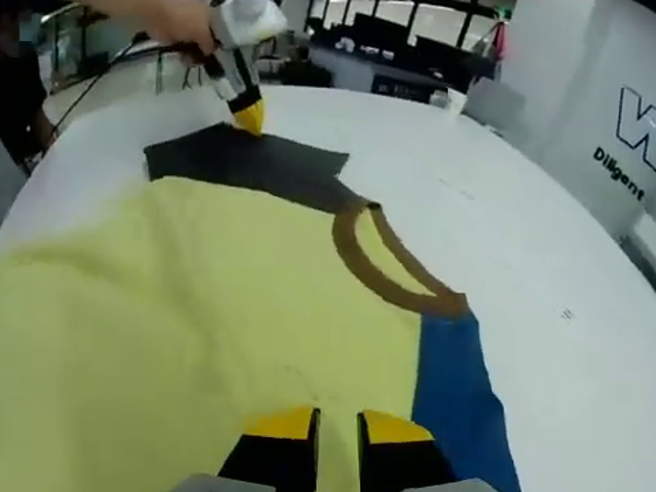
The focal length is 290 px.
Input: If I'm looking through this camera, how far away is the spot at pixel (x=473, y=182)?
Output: Maybe 41.2 cm.
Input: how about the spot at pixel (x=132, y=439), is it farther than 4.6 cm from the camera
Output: Yep
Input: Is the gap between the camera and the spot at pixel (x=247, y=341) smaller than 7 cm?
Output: Nope
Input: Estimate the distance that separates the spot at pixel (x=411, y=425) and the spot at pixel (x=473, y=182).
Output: About 41.6 cm.
